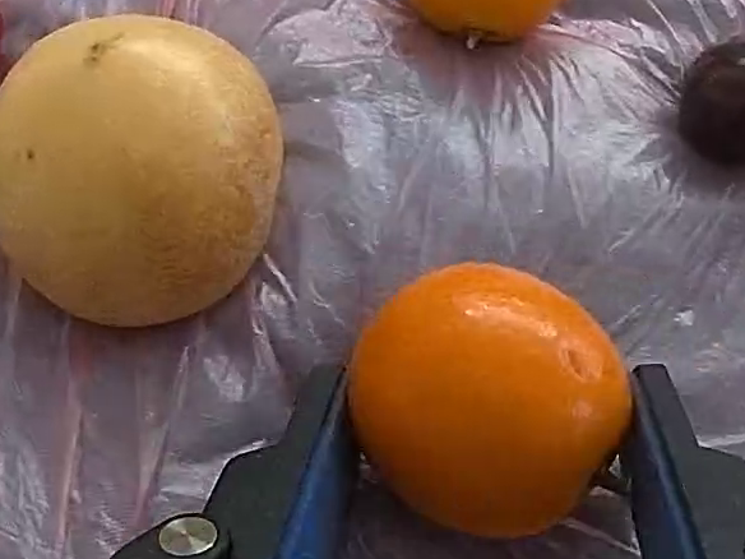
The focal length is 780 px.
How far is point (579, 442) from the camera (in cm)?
9.8
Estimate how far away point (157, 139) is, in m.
0.104
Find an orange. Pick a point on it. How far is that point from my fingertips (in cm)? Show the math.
Where the fingertips would meet: at (479, 391), depth ≈ 13.1 cm
Orange: at (487, 387), depth ≈ 9.7 cm
Forward = object depth - fingertip depth = 9.7 - 13.1 = -3.4 cm
Right of the fingertips ≈ 0.1 cm
Down from the fingertips ≈ -0.9 cm
Straight-line distance = √(forward² + right² + down²) = √((-3.4)² + 0.1² + (-0.9)²) = 3.5 cm
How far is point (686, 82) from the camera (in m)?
0.159
